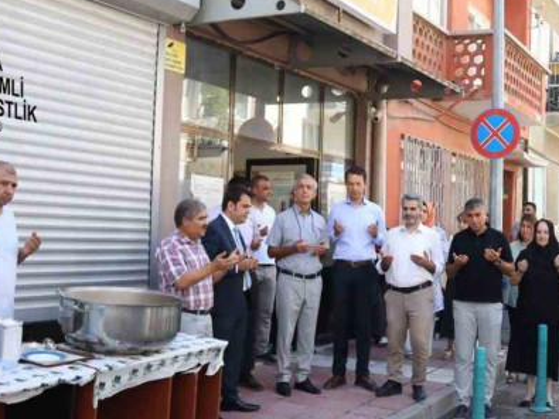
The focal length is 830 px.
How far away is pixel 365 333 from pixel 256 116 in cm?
318

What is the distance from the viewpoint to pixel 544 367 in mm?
7878

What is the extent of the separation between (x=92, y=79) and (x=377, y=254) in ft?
10.0

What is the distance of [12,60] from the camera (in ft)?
22.0

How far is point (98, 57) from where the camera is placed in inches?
293

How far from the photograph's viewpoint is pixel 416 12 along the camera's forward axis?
12721 millimetres

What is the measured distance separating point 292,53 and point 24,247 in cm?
506

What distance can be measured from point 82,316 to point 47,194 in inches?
85.8

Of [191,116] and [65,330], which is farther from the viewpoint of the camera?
[191,116]

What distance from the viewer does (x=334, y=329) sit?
7923mm

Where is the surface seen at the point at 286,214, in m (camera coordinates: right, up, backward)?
(0.08, -0.05, -7.87)

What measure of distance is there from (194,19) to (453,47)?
6.57 metres

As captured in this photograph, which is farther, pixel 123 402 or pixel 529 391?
pixel 529 391

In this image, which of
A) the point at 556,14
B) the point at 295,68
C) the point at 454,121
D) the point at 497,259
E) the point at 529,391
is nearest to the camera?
the point at 497,259

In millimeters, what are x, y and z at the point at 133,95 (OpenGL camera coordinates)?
(-1315, 1039, -7797)

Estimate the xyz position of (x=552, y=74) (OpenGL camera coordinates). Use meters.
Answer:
(7.12, 3.54, -21.00)

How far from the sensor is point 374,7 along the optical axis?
10.9 meters

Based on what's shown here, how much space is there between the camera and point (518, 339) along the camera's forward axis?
8.61 metres

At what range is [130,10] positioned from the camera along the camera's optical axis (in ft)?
25.3

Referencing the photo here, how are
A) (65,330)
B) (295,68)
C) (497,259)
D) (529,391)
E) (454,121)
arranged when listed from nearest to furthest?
1. (65,330)
2. (497,259)
3. (529,391)
4. (295,68)
5. (454,121)

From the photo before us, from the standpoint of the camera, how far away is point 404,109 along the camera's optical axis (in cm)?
1293

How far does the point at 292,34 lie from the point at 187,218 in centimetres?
414

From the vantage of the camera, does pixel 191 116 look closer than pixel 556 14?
Yes
